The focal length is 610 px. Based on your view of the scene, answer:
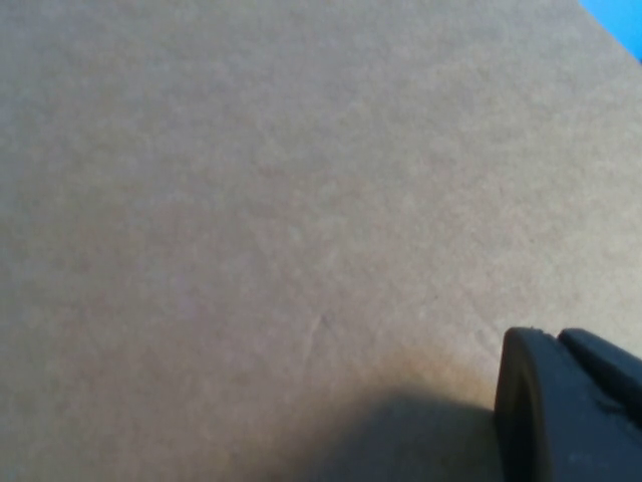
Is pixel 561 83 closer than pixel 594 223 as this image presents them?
No

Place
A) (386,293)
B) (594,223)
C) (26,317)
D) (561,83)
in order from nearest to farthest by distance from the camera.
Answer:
(26,317) < (386,293) < (594,223) < (561,83)

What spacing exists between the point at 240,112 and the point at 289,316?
0.163 feet

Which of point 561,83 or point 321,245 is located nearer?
point 321,245

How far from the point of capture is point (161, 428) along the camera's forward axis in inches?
3.52

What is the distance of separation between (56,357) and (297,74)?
0.085m

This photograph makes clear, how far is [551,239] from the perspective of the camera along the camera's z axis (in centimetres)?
13.7

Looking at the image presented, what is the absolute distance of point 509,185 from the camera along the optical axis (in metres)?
0.144

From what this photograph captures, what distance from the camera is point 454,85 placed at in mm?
161

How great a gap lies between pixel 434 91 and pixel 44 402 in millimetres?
115

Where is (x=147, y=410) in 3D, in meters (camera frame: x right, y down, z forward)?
(-0.026, 0.024, 0.090)

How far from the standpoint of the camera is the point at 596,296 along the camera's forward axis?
13.1cm

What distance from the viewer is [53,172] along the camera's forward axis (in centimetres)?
10.9

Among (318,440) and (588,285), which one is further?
(588,285)

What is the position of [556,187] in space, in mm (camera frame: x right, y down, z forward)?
(56, -14, 149)

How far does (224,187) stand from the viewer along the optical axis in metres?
0.118

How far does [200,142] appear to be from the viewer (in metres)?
0.123

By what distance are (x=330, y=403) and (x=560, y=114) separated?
11.2cm

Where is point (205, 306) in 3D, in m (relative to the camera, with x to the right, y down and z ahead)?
(-0.020, 0.010, 0.102)

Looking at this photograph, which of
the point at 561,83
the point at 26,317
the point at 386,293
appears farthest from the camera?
the point at 561,83

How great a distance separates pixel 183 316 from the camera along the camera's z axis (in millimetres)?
100

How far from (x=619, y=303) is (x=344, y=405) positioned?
0.070 m

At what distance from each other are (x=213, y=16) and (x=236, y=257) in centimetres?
7.0
